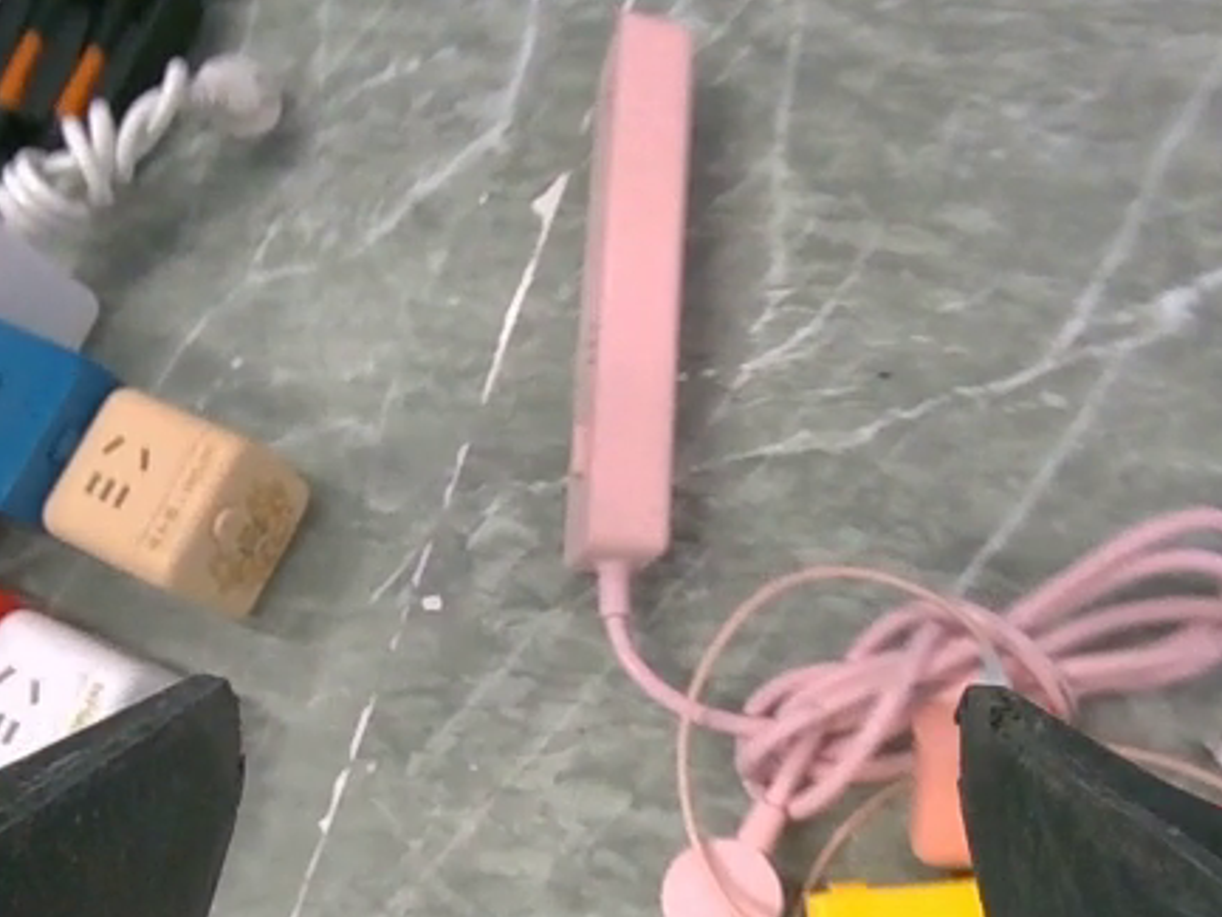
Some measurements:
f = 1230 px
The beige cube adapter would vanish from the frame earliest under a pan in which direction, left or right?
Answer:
Right.
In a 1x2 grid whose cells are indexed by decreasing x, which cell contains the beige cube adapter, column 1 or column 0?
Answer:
Column 1.
